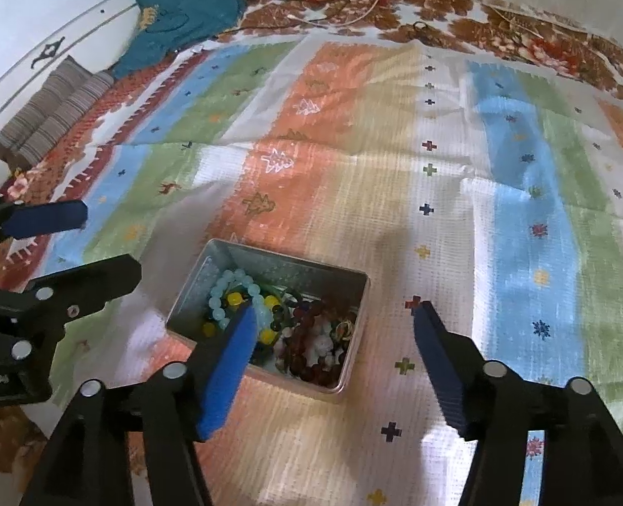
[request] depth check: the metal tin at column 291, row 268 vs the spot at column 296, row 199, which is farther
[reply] the spot at column 296, row 199
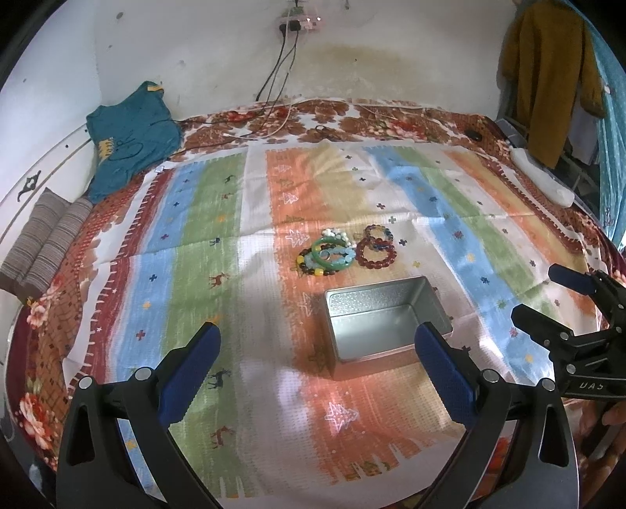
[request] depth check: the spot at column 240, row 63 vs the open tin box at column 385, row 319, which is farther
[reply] the spot at column 240, row 63
